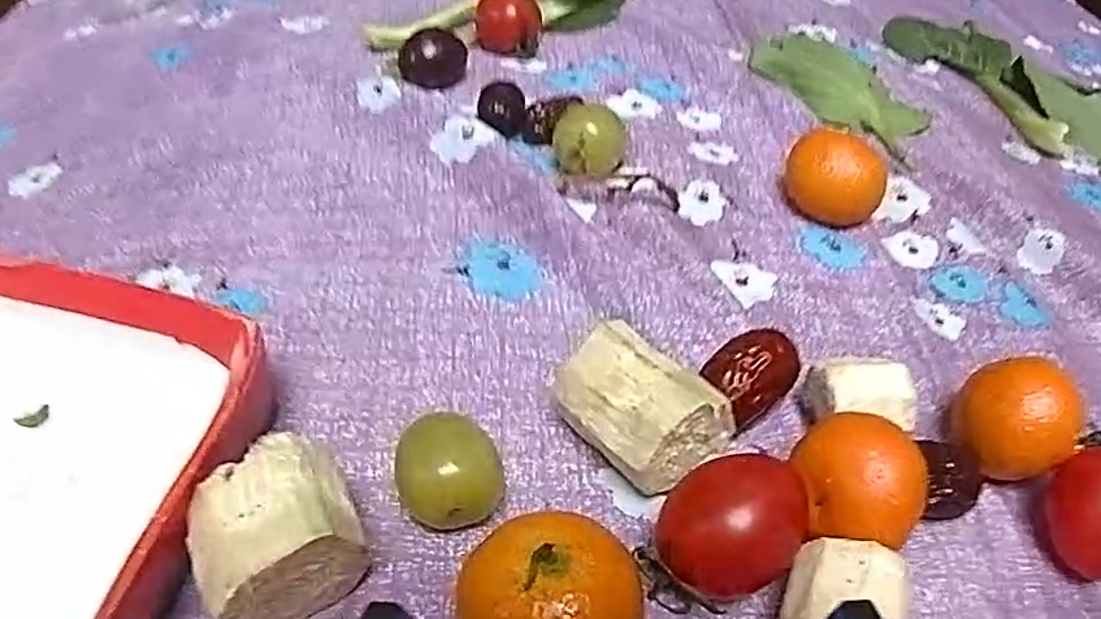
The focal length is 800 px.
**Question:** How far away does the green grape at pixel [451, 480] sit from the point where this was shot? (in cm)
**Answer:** 16.6 cm.

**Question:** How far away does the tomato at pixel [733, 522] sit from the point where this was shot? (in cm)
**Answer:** 15.6 cm.

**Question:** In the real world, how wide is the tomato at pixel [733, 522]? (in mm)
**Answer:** 32 mm.

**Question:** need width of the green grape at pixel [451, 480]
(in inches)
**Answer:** 0.9 in.

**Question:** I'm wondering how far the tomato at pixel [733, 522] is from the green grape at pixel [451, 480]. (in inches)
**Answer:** 2.3 in.

